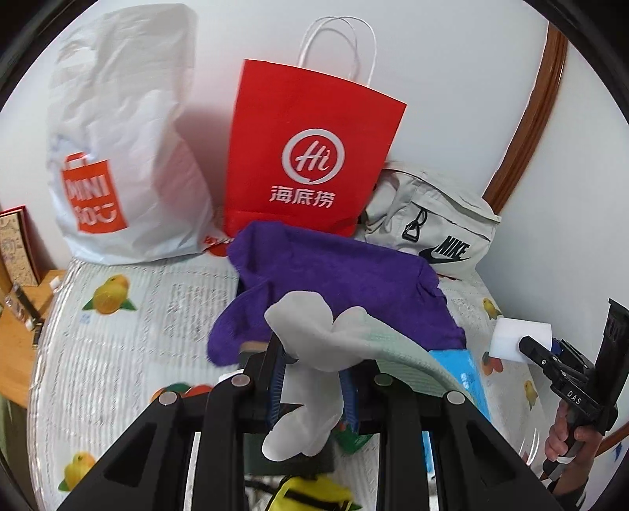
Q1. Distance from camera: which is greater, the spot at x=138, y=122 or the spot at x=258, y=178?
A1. spot at x=258, y=178

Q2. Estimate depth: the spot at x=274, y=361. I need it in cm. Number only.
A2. 8.7

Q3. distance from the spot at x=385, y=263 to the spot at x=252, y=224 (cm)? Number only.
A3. 23.9

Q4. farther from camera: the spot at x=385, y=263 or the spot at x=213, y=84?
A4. spot at x=385, y=263

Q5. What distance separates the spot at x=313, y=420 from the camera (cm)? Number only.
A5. 10.4

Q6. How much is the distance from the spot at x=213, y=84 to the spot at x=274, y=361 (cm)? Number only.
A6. 39.9

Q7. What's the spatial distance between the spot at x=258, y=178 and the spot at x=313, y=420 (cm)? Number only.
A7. 29.8

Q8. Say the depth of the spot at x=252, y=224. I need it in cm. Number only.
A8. 35.2

